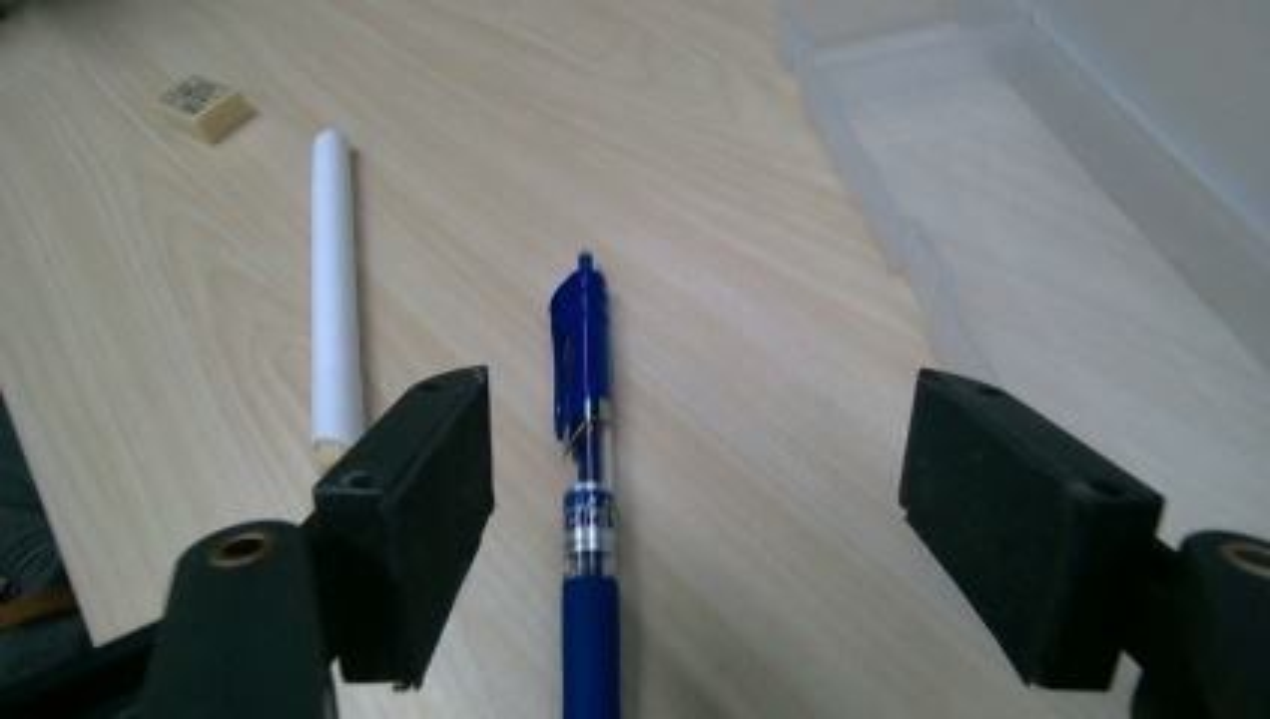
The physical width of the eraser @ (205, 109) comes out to 1 inch.
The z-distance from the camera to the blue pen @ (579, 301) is 7 inches.
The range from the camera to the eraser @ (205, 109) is 10 inches.
